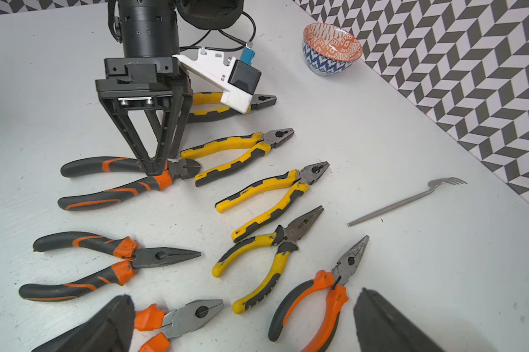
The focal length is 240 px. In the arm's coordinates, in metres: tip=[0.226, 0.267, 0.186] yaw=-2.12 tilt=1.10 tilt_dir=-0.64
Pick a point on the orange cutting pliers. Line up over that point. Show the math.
Orange cutting pliers: at (146, 184)
Going straight down, the gripper lands at: (200, 329)
Error right in the picture ≈ -0.076 m
Error up in the picture ≈ 0.138 m
Picture right, in the arm's axes = (cos(yaw), sin(yaw)) = (cos(-2.12), sin(-2.12)) = (-0.522, -0.853)
Picture up, in the arm's axes = (-sin(yaw), cos(yaw)) = (0.853, -0.522)
Move = error right × picture right + error up × picture up = -0.076 × (-0.522, -0.853) + 0.138 × (0.853, -0.522) = (0.157, -0.007) m
Goal = tip + move = (0.226, 0.267) + (0.157, -0.007) = (0.383, 0.260) m
Distance to move = √(0.157² + (-0.007)²) = 0.157 m
Already lined up (within 0.02 m)? 0.157 ≥ 0.02, so no
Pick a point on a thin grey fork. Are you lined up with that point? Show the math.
Thin grey fork: at (408, 201)
Going straight down, the gripper lands at: (200, 329)
Error right in the picture ≈ 0.297 m
Error up in the picture ≈ 0.156 m
Picture right, in the arm's axes = (cos(yaw), sin(yaw)) = (cos(-2.12), sin(-2.12)) = (-0.522, -0.853)
Picture up, in the arm's axes = (-sin(yaw), cos(yaw)) = (0.853, -0.522)
Move = error right × picture right + error up × picture up = 0.297 × (-0.522, -0.853) + 0.156 × (0.853, -0.522) = (-0.022, -0.335) m
Goal = tip + move = (0.226, 0.267) + (-0.022, -0.335) = (0.204, -0.068) m
Distance to move = √((-0.022)² + (-0.335)²) = 0.336 m
Lined up (within 0.02 m)? 0.336 ≥ 0.02, so no
